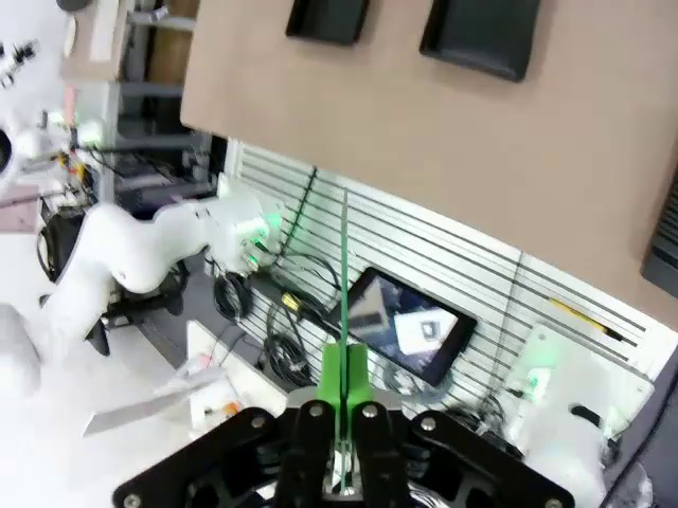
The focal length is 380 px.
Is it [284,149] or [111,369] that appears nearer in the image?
[284,149]

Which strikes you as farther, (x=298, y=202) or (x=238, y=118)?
(x=298, y=202)

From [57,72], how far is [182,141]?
5.119 feet

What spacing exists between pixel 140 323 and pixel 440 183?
343.9 centimetres

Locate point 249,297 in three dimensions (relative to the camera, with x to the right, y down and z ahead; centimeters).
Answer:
(-23.5, 8.7, 98.3)

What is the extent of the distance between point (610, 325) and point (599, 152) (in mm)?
298

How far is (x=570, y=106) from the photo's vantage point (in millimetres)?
361

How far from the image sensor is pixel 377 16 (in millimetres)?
471

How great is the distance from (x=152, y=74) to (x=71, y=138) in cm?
61.4

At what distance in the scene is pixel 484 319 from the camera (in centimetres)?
63.1

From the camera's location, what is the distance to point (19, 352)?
47.9 centimetres

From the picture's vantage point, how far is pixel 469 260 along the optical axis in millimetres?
626

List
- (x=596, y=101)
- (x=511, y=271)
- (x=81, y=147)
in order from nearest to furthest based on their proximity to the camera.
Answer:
(x=596, y=101)
(x=511, y=271)
(x=81, y=147)

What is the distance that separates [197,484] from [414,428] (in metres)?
0.060

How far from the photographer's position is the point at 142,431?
236.4 cm

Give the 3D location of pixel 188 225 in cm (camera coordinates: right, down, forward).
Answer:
(-31.1, -8.1, 74.1)

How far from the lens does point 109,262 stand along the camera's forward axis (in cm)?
61.0

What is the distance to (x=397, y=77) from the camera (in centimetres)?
48.3

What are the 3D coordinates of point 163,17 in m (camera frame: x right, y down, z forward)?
(-0.795, -1.130, 1.336)

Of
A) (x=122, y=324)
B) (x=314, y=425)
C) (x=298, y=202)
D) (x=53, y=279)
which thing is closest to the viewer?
(x=314, y=425)

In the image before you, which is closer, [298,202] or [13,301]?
[298,202]

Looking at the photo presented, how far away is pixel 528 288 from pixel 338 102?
427 millimetres

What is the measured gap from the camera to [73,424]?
2089mm
